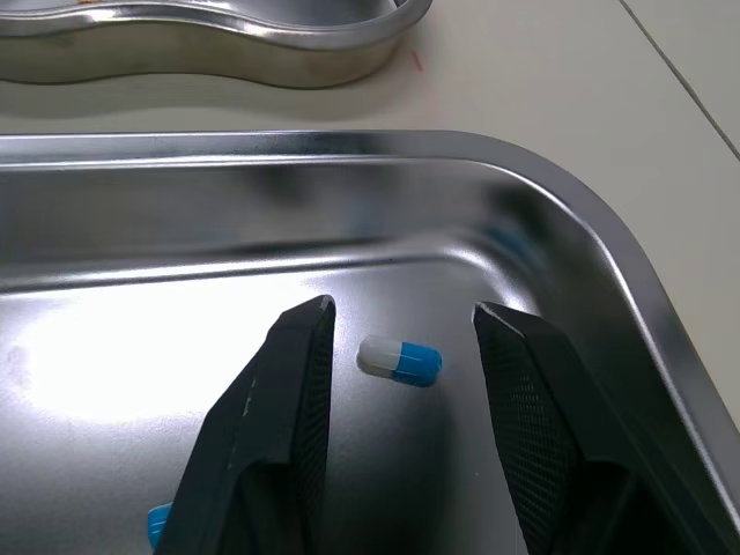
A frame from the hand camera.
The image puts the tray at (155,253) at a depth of 0.110 metres.
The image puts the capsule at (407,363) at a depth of 0.110 metres.
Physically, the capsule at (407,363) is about 0.020 metres in length.
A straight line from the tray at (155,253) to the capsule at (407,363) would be 0.067 metres long.
